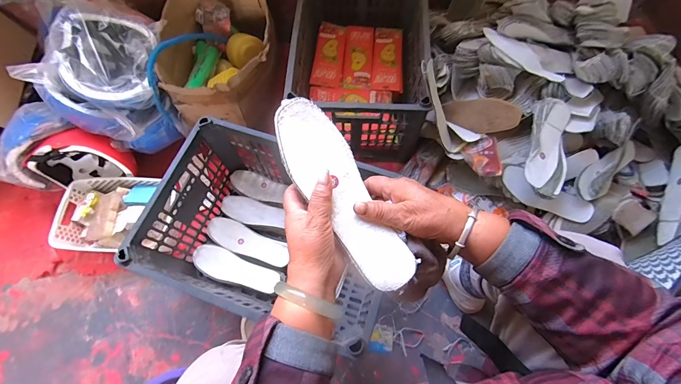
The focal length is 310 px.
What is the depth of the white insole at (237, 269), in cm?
78.1
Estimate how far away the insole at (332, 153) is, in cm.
34.3
